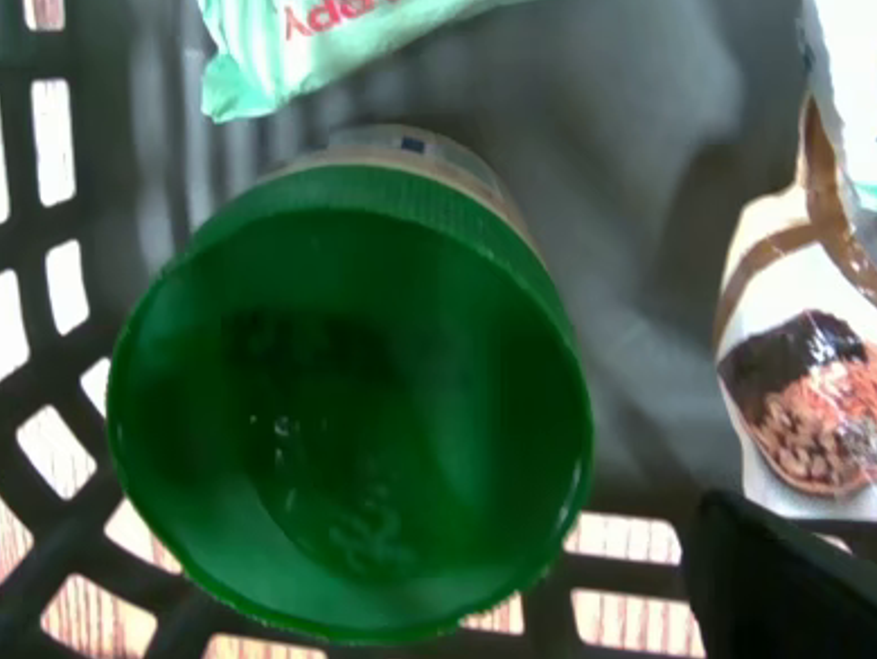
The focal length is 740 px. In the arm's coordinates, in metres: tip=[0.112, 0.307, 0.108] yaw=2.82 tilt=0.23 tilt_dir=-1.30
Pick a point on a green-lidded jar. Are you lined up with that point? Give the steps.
Green-lidded jar: pixel (352, 429)
Going straight down, the gripper lands at: (329, 503)
Error right in the picture ≈ 0.003 m
Error up in the picture ≈ 0.011 m
Picture right, in the arm's axes = (cos(yaw), sin(yaw)) = (cos(2.82), sin(2.82)) = (-0.949, 0.316)
Picture up, in the arm's axes = (-sin(yaw), cos(yaw)) = (-0.316, -0.949)
Move = error right × picture right + error up × picture up = 0.003 × (-0.949, 0.316) + 0.011 × (-0.316, -0.949) = (-0.006, -0.009) m
Target = tip + move = (0.112, 0.307) + (-0.006, -0.009) = (0.106, 0.298) m
Length of the move = √((-0.006)² + (-0.009)²) = 0.011 m
Lined up (within 0.02 m)? 0.011 < 0.02, so yes
